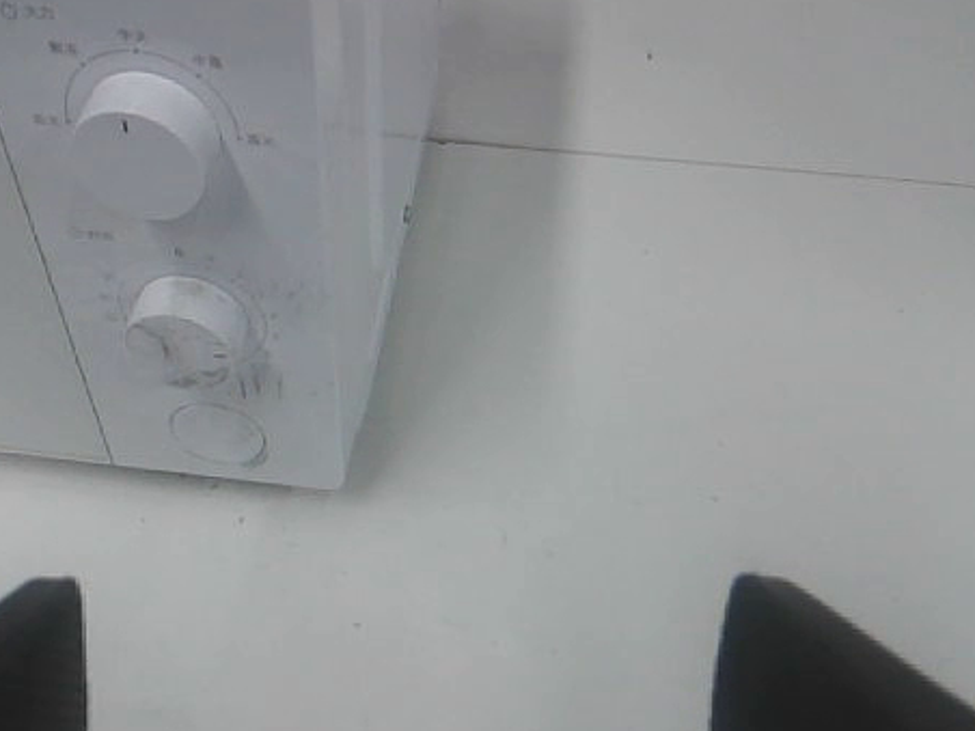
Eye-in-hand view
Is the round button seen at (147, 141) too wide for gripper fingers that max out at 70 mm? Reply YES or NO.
NO

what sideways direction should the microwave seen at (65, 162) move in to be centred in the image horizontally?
right

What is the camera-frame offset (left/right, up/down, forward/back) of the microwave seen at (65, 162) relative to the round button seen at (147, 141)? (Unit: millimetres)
30 mm left / 0 mm down / 29 mm forward

